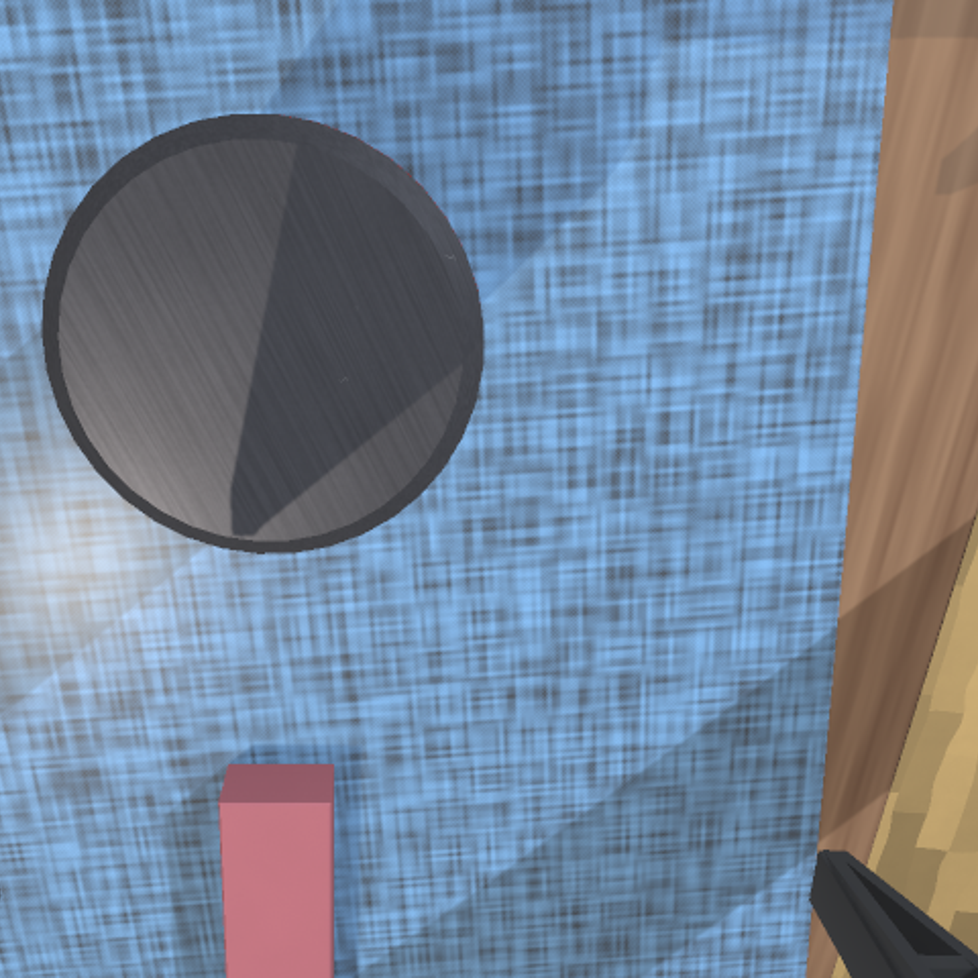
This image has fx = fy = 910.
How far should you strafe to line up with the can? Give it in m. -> Maybe 0.023 m left.
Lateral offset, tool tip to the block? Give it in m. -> About 0.041 m left.
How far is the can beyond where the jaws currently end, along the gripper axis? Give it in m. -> 0.057 m.
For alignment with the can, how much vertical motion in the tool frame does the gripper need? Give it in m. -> Looks like 0.058 m up.
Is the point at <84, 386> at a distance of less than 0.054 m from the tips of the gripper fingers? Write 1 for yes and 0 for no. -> 0
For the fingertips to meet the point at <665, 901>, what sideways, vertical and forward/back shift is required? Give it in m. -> Looks like 0.091 m right, 0.161 m down and 0.168 m forward.
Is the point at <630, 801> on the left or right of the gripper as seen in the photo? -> Right, that's it.
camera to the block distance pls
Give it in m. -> About 0.287 m from the camera.
